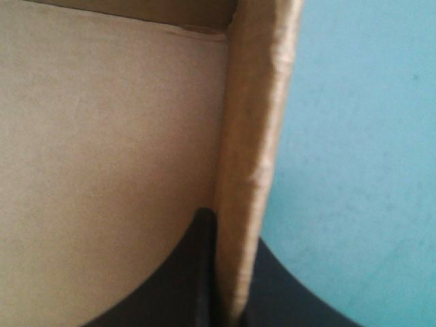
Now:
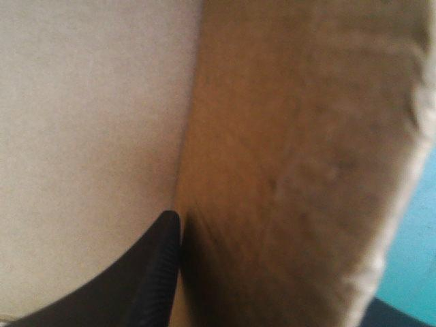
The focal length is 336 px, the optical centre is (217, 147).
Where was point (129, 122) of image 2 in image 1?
[86, 228]
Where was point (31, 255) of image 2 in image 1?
out of view
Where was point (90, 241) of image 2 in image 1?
out of view
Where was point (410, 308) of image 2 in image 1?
out of view
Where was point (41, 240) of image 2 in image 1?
out of view
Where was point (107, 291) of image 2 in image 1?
on the gripper
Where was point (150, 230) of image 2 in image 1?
on the gripper
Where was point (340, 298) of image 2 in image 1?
on the gripper
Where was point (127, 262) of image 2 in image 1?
on the gripper
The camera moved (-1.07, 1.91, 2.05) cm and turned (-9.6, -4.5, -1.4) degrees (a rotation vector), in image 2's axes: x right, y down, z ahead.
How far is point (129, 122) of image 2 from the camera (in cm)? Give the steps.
Match in image 1: (86, 228)
Lens distortion: small
Corrected for the turn = (86, 228) rotated by (9.6, 4.5, 1.4) degrees = (117, 166)
Shift in y = 166 − 122 = 44 px
Pixels from centre = 166 − 147 = 19 px
Depth = (focal length × move down − pixels from centre × move ahead) / shift = (336 × 1.91 − 19 × 2.05) / 44 = (641.76 − 38.95) / 44 = 602.81 / 44 = 13.7 cm
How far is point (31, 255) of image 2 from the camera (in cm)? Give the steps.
Match in image 1: out of view, so can't triangulate
Estimated depth ≈ 15.7 cm
